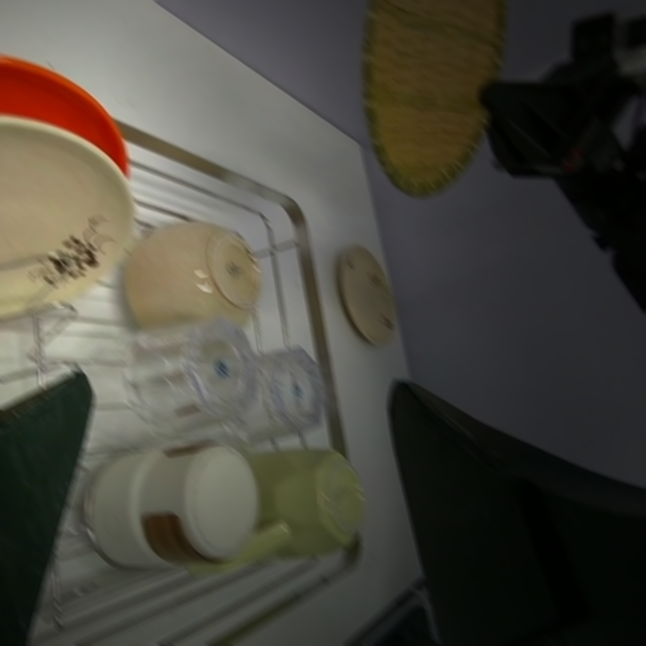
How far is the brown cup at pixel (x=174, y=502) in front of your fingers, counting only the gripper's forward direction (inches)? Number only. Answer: 1.1
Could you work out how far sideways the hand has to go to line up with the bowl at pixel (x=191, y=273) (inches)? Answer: left by 1.8
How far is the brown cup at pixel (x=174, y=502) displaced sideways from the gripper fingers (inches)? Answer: left by 1.6
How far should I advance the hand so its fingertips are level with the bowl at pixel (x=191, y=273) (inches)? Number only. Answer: 7.5
